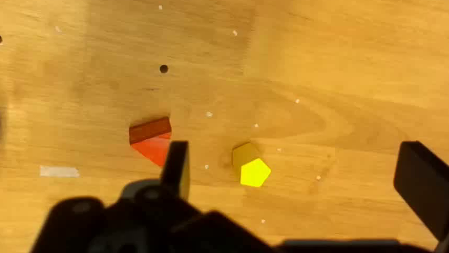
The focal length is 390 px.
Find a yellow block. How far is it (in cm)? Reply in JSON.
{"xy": [251, 165], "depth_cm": 47.5}
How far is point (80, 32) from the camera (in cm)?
39.3
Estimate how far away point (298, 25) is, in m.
0.442
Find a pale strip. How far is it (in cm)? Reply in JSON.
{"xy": [59, 171], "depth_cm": 45.3}
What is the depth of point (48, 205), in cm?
47.0
